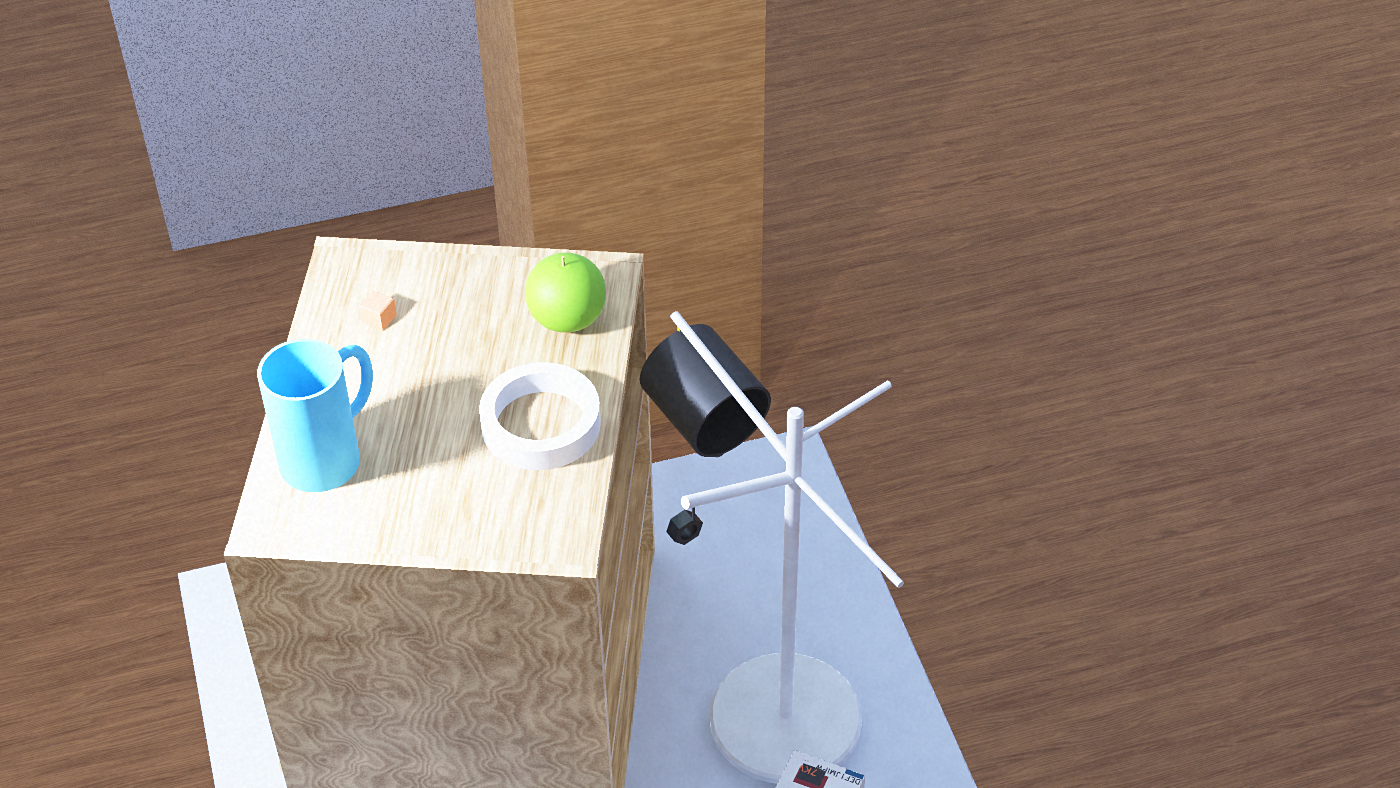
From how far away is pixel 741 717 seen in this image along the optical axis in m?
2.181

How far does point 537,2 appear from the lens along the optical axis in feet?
9.468

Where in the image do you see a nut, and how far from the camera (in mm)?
[684, 527], 1866 mm

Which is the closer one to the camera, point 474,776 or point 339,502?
point 339,502

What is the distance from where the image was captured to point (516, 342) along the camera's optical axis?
194.9 centimetres

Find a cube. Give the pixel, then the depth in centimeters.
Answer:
(377, 310), 194.6 centimeters

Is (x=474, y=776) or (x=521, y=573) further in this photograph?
(x=474, y=776)

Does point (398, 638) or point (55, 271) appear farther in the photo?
point (55, 271)

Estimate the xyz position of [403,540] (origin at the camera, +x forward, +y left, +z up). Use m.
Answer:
(1.800, 0.241, -0.119)

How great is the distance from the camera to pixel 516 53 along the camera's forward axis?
9.670ft

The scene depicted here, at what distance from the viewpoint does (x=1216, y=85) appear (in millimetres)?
4117

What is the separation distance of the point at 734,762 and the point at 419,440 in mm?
501

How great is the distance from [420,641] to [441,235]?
2.077 meters

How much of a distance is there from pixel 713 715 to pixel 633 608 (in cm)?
15.6

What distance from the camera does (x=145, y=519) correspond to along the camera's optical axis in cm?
344.0

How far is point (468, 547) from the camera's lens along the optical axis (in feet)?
5.888

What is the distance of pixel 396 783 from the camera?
202.5 cm

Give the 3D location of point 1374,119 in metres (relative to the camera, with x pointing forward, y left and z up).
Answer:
(4.048, -1.232, 0.502)

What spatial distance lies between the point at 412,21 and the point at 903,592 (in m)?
1.236
